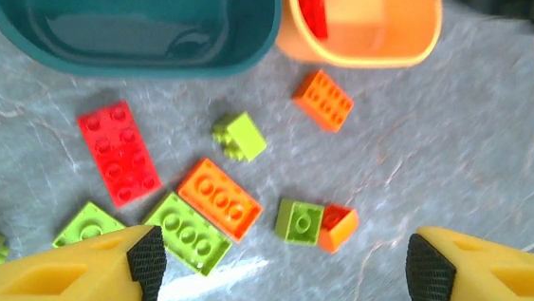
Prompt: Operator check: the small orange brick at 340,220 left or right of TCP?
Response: right

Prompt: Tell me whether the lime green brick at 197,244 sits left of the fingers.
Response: yes

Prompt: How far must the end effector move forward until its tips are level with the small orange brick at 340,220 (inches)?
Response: 6.8

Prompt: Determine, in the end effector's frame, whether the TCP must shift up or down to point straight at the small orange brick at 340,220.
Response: down

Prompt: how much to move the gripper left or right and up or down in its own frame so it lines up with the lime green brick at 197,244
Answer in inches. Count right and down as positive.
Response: [-2.5, 5.4]

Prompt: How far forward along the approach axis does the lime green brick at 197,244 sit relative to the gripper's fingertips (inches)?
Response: 5.1

